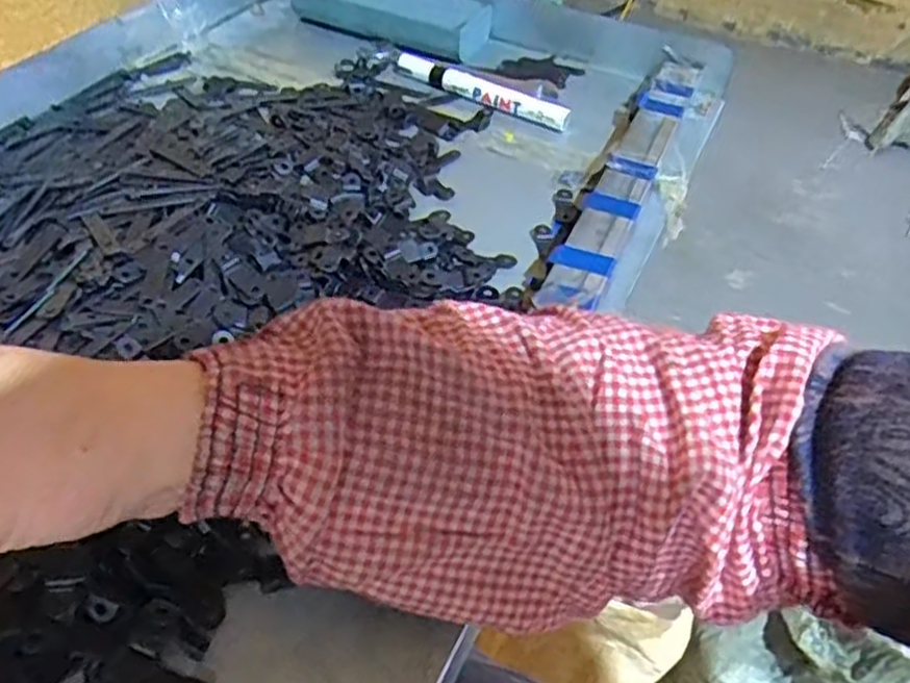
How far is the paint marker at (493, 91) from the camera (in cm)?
56.5
